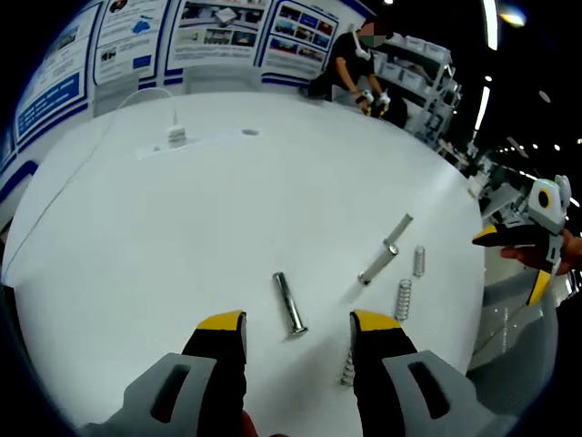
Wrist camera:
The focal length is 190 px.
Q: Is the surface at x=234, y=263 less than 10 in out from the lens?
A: yes
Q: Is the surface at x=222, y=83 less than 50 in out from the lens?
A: yes
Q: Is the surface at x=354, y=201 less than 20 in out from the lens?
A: yes
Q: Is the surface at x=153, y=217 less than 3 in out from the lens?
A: no
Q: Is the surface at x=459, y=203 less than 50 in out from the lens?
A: yes
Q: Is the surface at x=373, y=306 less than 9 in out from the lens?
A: yes
